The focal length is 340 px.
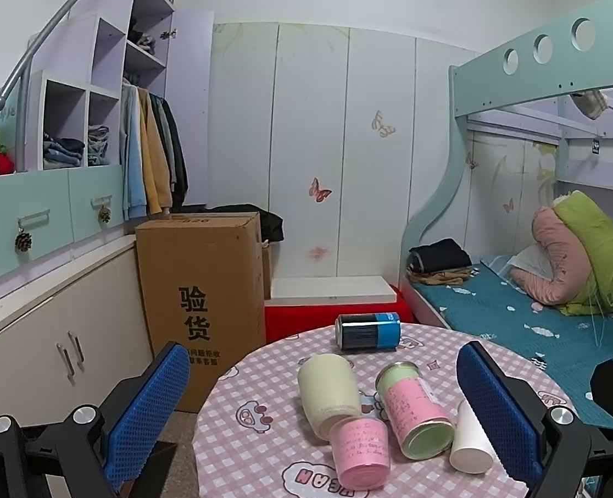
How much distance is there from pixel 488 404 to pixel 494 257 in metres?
2.138

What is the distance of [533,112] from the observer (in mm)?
1356

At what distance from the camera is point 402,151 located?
1.802 m

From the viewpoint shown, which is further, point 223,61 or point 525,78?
point 223,61

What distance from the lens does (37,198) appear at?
703mm

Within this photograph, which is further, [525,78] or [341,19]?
[341,19]

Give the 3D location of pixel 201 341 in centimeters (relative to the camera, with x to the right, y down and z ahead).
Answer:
(-40.9, 35.8, 123.5)

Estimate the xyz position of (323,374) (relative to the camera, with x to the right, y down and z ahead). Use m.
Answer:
(0.020, 0.161, 0.414)

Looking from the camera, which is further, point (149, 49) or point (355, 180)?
point (355, 180)

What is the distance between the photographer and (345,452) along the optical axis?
30.4cm

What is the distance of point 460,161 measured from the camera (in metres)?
1.794

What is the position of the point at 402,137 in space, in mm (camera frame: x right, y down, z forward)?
(540, -630, 1782)

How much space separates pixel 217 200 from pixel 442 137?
1.343 metres

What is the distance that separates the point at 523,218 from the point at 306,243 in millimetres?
1447

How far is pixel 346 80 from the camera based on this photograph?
1696 mm

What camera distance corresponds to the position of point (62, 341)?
2.263ft

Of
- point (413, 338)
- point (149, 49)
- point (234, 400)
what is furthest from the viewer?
point (149, 49)

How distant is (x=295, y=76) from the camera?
168.0 cm

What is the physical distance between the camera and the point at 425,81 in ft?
5.587

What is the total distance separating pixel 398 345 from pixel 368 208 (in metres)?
1.344

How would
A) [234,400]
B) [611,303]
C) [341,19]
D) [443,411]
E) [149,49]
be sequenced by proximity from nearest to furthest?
[443,411] → [234,400] → [611,303] → [149,49] → [341,19]

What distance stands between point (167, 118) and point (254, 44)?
0.645 metres

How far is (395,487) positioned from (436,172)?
1.821 metres
